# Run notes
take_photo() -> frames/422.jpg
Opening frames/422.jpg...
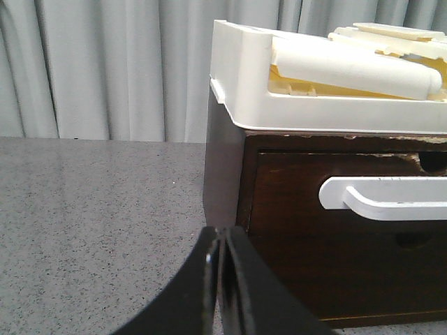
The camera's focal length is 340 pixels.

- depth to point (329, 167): 28.3 cm
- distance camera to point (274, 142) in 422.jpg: 27.1 cm
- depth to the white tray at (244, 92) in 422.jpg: 27.2 cm
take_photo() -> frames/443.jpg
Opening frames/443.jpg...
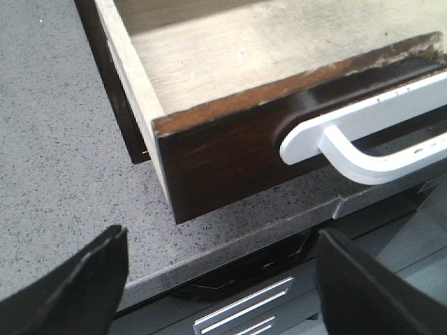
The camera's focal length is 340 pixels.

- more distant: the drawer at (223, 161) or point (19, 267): point (19, 267)
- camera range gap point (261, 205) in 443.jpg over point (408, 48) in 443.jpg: 16.3 cm
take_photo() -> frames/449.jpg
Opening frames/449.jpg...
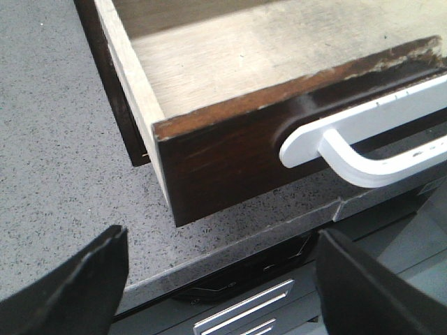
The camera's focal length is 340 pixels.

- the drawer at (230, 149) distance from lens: 15.1 cm
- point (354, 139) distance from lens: 17.5 cm
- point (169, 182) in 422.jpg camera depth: 61.7 cm
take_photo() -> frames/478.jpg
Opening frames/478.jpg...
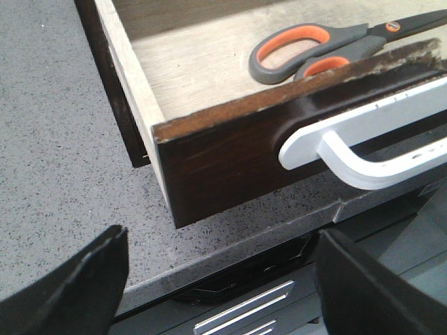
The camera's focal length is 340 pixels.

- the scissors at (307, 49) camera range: 27.7 cm
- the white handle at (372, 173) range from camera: 14.8 cm
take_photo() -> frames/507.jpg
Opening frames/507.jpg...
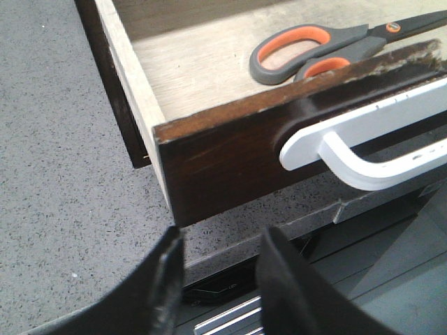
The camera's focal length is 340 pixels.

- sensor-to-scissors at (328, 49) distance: 26.3 cm
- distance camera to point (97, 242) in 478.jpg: 9.6 cm
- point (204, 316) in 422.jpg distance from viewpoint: 6.6 cm
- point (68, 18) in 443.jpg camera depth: 50.9 cm
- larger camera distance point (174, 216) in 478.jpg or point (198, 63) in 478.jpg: point (198, 63) in 478.jpg
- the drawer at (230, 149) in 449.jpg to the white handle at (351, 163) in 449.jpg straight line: 5.3 cm
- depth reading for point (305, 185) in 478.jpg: 33.6 cm
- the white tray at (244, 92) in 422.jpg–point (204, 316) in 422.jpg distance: 22.2 cm
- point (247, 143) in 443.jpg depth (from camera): 15.4 cm
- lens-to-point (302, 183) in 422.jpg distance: 28.5 cm
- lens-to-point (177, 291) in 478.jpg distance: 31.1 cm
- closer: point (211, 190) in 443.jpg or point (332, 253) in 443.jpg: point (332, 253) in 443.jpg
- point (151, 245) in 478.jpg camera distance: 29.9 cm
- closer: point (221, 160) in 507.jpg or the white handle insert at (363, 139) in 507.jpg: point (221, 160) in 507.jpg
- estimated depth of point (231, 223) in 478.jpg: 31.2 cm
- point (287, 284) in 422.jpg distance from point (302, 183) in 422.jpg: 10.6 cm
